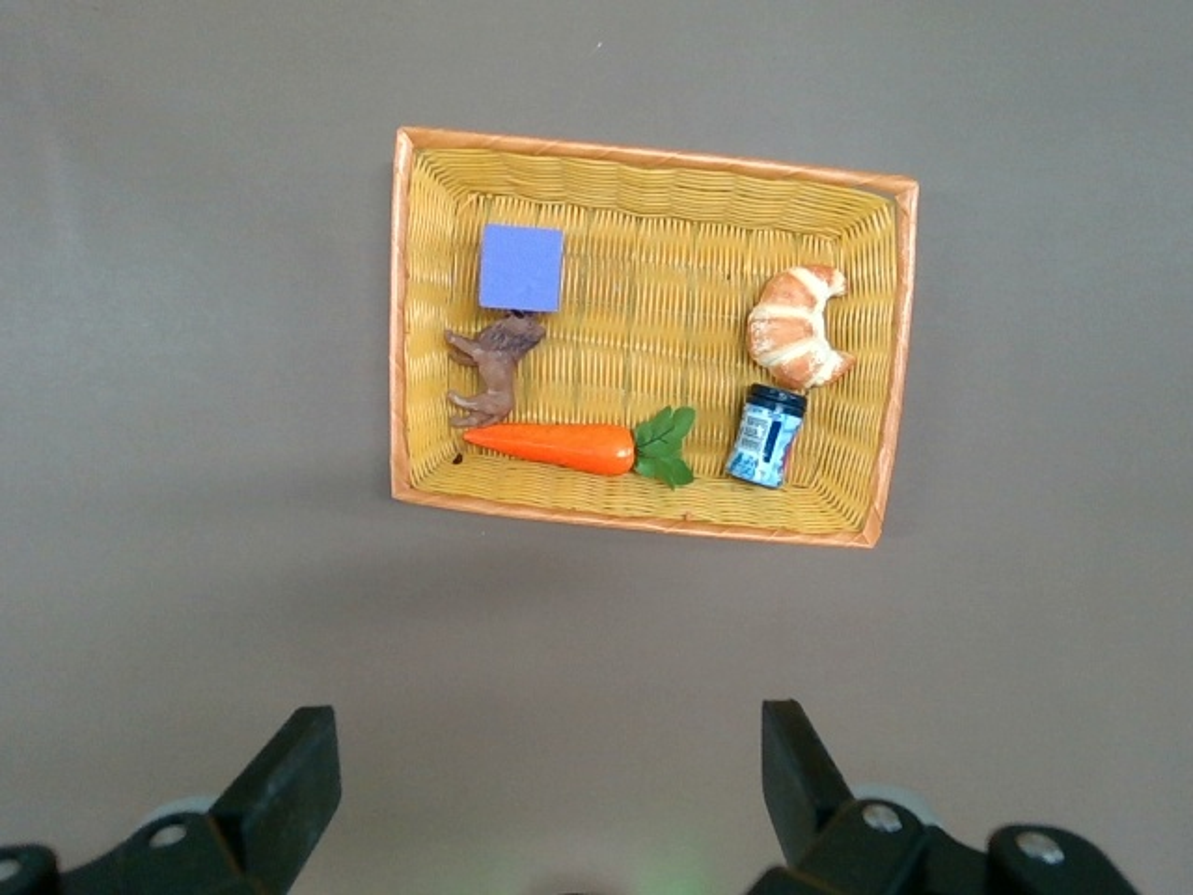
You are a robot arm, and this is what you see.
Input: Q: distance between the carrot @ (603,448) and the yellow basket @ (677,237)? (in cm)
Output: about 18.4 centimetres
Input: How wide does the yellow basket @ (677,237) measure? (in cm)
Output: about 39.2 centimetres
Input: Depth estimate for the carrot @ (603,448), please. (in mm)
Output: about 590 millimetres
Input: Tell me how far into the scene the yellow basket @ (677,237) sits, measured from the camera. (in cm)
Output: about 59.4 centimetres
